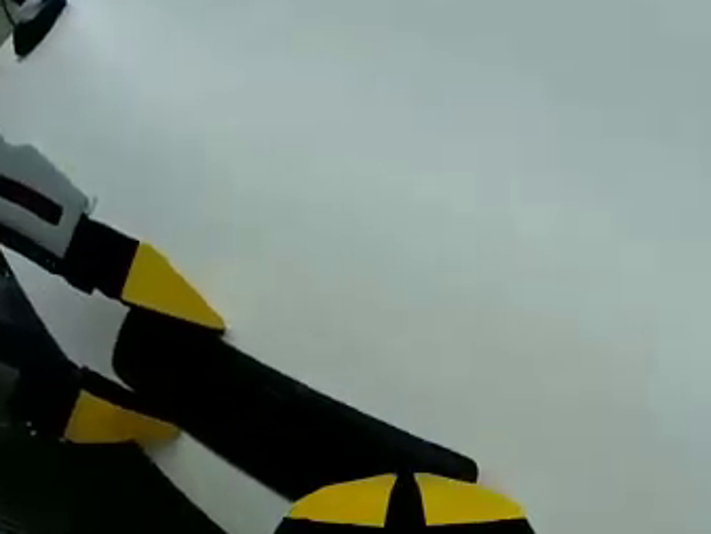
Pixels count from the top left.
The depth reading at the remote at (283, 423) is 15 cm.
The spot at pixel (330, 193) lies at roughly 18 cm from the camera.
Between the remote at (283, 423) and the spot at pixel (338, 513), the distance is 7 cm.
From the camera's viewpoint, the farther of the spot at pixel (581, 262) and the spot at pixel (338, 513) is the spot at pixel (581, 262).
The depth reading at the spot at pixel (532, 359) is 14 cm.
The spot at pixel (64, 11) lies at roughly 41 cm from the camera.
